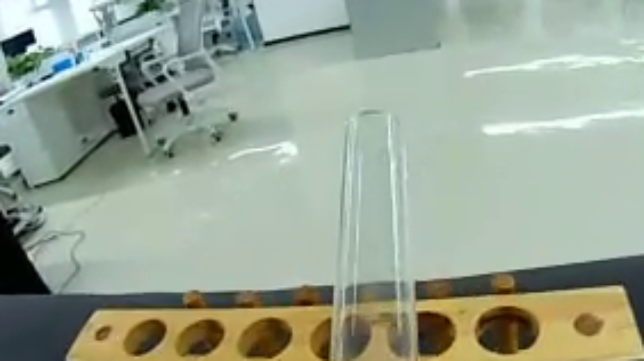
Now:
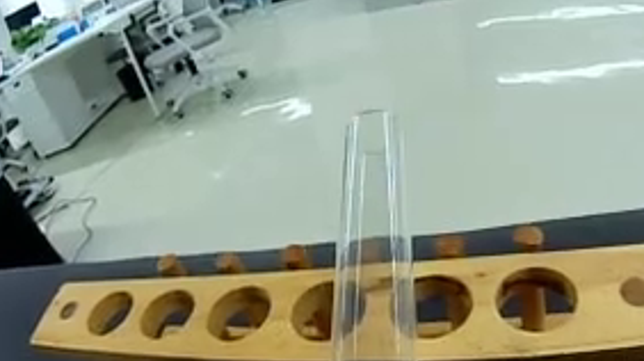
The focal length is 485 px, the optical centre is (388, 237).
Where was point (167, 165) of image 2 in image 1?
[156, 203]
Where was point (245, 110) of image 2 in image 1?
[234, 153]
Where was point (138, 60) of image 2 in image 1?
[130, 97]
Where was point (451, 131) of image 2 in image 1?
[436, 180]
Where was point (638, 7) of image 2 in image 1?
[623, 58]
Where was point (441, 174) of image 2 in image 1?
[426, 223]
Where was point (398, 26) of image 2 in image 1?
[387, 74]
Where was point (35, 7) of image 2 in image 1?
[31, 35]
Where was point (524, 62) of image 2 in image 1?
[509, 113]
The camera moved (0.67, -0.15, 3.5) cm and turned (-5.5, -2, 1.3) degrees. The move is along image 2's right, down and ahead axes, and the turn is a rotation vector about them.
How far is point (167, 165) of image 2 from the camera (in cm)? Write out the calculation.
In image 1: (156, 203)
Lens distortion: too large to triangulate
Estimated depth ≈ 228.8 cm
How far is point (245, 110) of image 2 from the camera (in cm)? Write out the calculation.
In image 1: (234, 153)
Lens distortion: too large to triangulate
Estimated depth ≈ 256.6 cm
